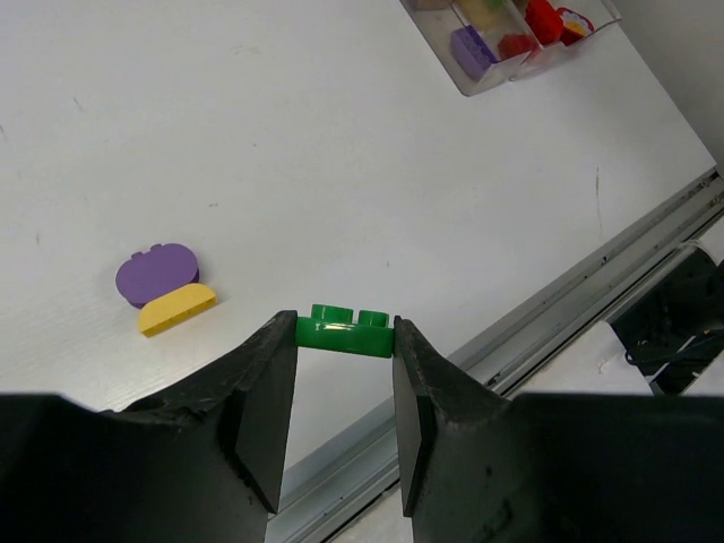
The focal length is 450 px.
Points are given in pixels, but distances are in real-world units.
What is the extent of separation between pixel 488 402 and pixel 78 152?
1.437ft

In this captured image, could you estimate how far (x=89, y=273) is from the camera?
1.208 ft

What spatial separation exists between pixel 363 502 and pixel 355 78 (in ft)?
1.43

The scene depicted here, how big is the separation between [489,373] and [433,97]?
12.71 inches

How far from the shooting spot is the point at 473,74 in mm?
530

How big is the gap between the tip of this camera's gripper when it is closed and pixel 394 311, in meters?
0.29

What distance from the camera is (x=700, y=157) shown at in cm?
64.2

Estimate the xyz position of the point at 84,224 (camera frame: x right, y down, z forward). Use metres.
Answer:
(-0.238, -0.044, 0.377)

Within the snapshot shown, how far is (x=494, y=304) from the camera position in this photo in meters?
0.47

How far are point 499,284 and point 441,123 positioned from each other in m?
0.20

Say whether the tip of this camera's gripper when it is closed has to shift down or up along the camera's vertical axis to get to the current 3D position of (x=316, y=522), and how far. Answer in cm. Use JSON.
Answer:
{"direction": "down", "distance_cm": 19.2}

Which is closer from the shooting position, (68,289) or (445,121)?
(68,289)

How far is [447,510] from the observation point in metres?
0.07

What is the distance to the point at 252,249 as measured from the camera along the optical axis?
414 mm

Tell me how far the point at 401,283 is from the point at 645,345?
0.985 feet

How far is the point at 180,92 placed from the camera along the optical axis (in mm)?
434

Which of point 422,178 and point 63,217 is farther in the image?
point 422,178

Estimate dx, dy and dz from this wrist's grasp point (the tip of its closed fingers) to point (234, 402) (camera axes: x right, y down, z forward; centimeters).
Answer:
(-1.6, 0.5, -7.3)

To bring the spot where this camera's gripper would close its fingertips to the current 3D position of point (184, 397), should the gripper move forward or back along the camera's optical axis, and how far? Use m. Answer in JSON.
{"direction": "back", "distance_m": 0.072}

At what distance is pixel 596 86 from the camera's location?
616 mm

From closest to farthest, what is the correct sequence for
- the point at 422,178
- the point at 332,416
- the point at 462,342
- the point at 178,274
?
1. the point at 178,274
2. the point at 332,416
3. the point at 462,342
4. the point at 422,178

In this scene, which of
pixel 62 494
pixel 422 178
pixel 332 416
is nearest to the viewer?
pixel 62 494

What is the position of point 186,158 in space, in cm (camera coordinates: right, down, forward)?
(-16.6, -11.0, 41.8)

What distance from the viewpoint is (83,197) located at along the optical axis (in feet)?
1.25

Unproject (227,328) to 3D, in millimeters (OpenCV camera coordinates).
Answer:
(-117, 46, 389)

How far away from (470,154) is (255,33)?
27.4 centimetres
